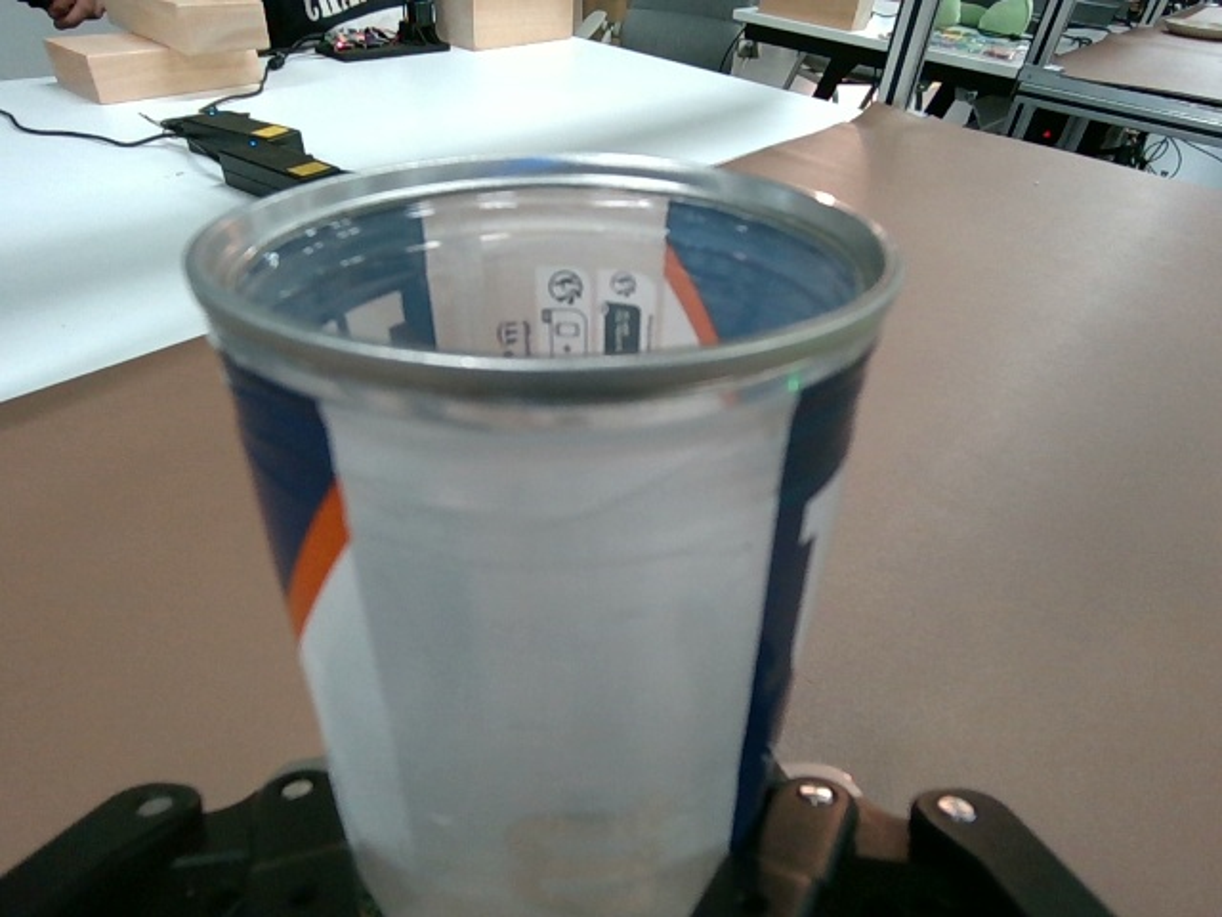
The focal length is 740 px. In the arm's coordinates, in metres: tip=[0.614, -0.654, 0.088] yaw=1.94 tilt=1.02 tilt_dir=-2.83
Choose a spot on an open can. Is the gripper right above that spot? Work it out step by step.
Open can: pixel (545, 537)
Going straight down, the gripper lands at: (557, 916)
Error right in the picture ~ -0.005 m
Error up in the picture ~ -0.040 m (measured parallel to the ground, though from here the point appears above the landing spot)
Picture right, in the arm's axes = (cos(yaw), sin(yaw)) = (cos(1.94), sin(1.94)) = (-0.361, 0.933)
Picture up, in the arm's axes = (-sin(yaw), cos(yaw)) = (-0.933, -0.361)
Move = error right * picture right + error up * picture up = -0.005 * (-0.361, 0.933) + (-0.040) * (-0.933, -0.361) = (0.039, 0.010) m
Goal = tip + move = (0.614, -0.654) + (0.039, 0.010) = (0.653, -0.644) m
Distance to move = sqrt(0.039**2 + 0.010**2) = 0.040 m
Lined up (within 0.02 m)? 0.040 >= 0.02, so no
